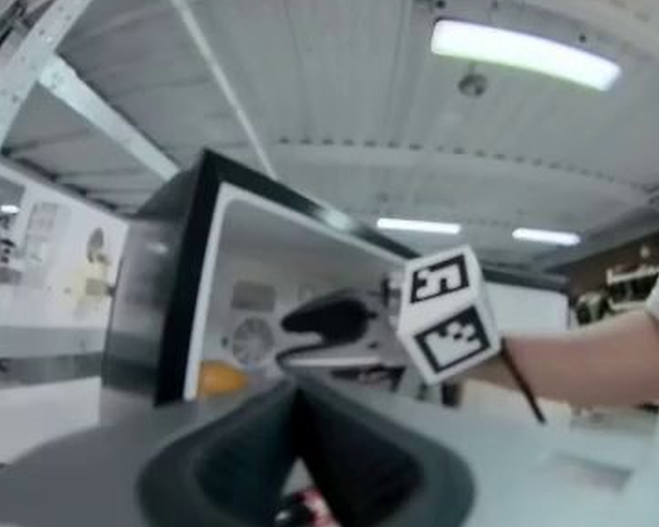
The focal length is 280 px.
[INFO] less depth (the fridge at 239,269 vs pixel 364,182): fridge at 239,269
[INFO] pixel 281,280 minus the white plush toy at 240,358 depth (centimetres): can't see any white plush toy
